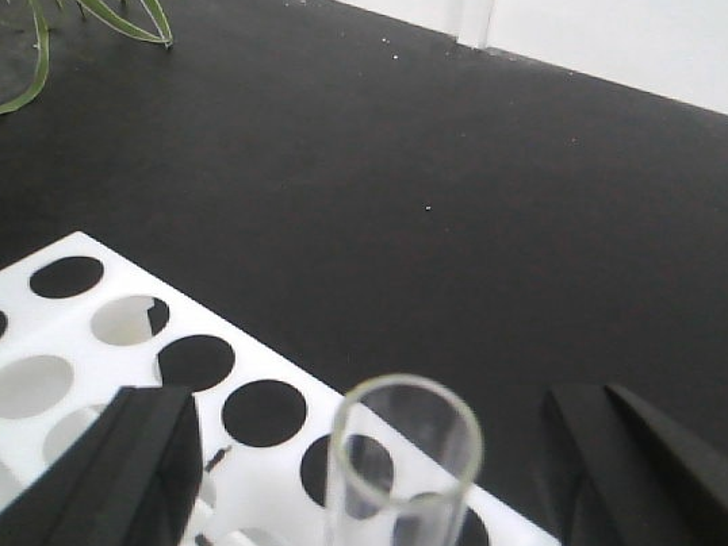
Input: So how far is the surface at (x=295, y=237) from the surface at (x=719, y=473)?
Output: 33.8 cm
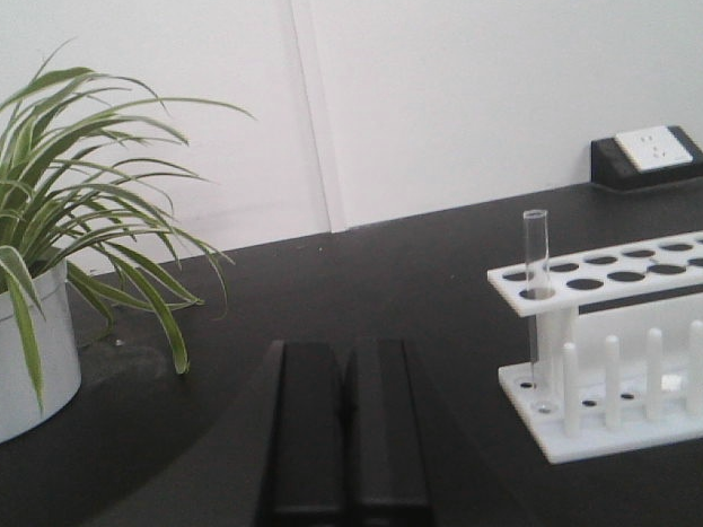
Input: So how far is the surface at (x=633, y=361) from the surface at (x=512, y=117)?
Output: 58.6 cm
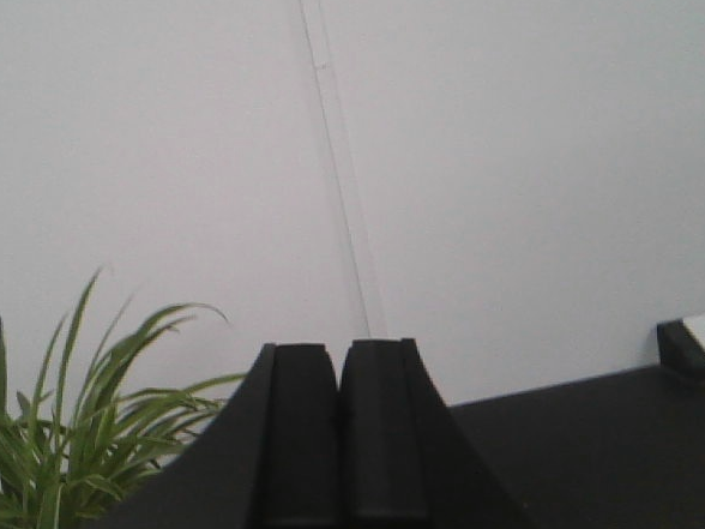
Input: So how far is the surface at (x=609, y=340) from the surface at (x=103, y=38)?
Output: 90.1 cm
